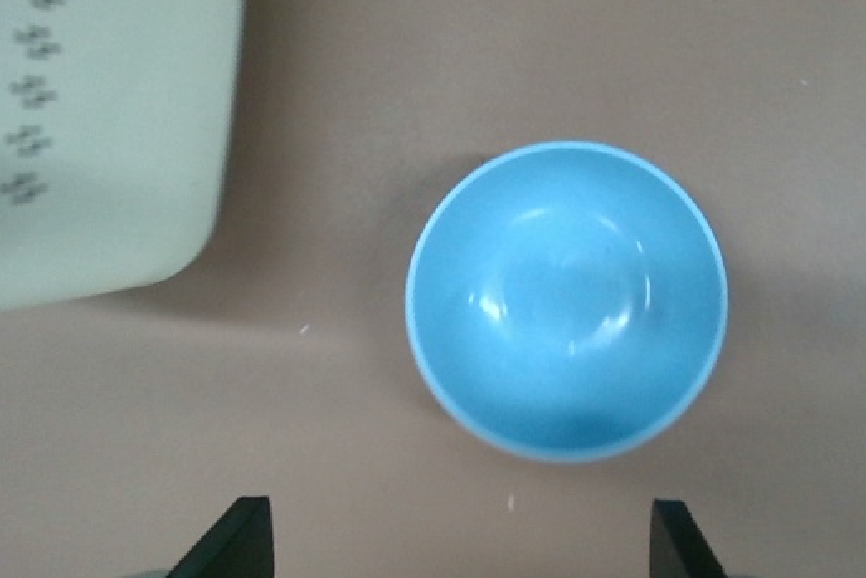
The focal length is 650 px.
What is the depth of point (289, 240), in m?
0.32
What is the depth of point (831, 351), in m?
0.33
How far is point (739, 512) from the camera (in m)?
0.33
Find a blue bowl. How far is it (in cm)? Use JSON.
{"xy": [568, 296], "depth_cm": 31.1}
